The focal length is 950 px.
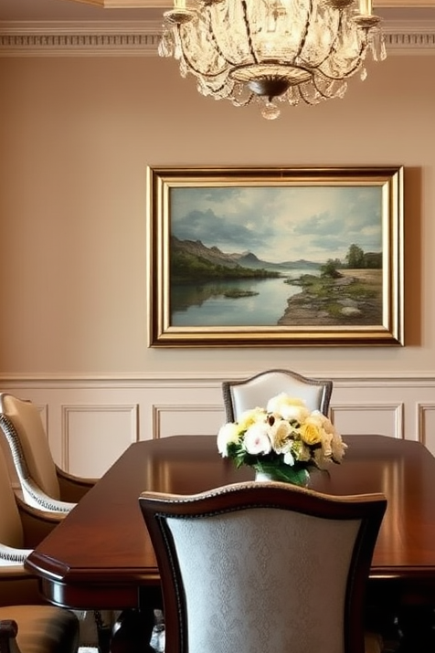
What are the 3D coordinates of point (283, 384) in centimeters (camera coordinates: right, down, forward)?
(33, 28, 478)

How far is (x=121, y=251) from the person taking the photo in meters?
5.94

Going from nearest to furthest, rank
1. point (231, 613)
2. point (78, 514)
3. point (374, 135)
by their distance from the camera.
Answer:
point (231, 613)
point (78, 514)
point (374, 135)

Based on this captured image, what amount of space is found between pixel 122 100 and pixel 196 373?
1.77 meters

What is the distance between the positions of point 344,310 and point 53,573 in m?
3.53

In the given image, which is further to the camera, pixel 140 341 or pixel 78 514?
pixel 140 341

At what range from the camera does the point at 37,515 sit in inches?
148

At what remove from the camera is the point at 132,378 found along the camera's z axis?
597 cm

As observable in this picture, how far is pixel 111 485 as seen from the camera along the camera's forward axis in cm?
359

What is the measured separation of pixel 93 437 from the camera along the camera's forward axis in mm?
6052

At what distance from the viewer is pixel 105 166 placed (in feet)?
19.4

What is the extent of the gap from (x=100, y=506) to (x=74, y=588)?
0.69 m

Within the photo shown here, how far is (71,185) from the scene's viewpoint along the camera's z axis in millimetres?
5937

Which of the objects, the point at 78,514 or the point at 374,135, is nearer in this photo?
the point at 78,514

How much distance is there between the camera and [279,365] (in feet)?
19.5

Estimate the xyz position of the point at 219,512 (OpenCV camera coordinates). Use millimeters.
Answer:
(8, 429, 2304)

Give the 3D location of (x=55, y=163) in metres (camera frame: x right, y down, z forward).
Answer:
(-1.02, -1.03, 5.93)

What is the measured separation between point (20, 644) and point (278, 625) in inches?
34.7

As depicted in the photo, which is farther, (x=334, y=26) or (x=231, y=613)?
(x=334, y=26)

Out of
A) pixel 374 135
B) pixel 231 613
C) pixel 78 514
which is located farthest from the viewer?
pixel 374 135

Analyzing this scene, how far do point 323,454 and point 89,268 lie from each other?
3.34 m

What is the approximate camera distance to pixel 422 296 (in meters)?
5.85

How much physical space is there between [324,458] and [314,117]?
10.9ft
